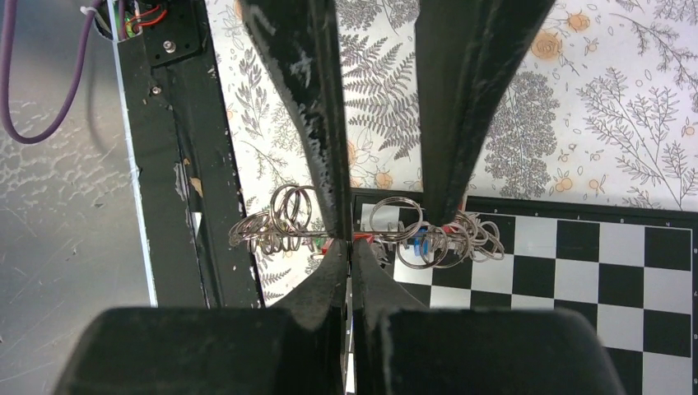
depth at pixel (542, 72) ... 35cm
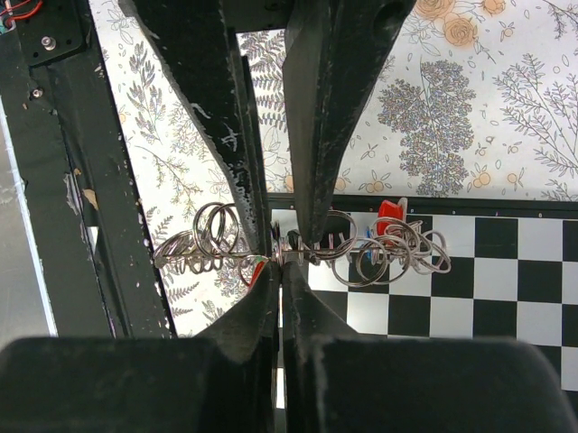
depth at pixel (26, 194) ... 41cm
